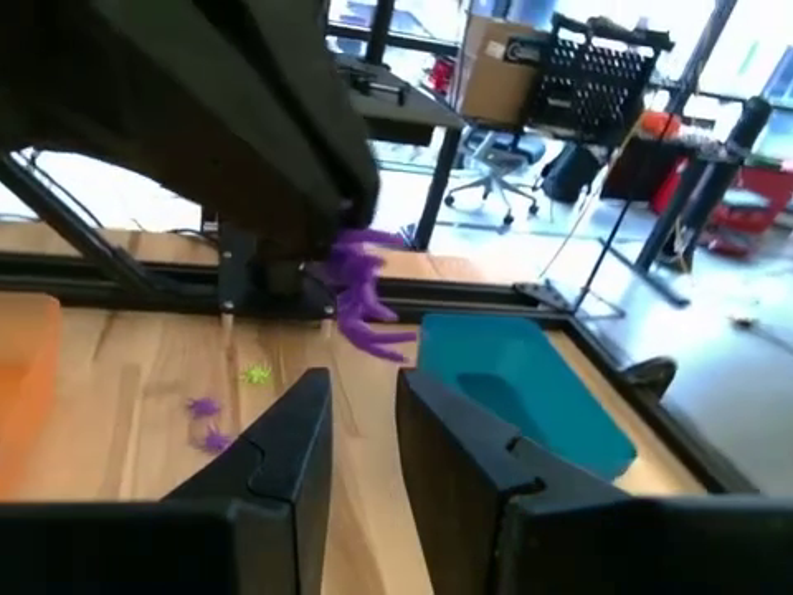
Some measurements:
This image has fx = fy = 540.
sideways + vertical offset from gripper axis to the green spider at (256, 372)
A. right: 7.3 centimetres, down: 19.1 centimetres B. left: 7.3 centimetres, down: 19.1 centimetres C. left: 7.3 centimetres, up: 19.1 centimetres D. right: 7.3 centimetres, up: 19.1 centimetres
B
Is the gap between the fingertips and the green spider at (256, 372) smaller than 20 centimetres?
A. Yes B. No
B
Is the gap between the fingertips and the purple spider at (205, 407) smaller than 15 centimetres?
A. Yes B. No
B
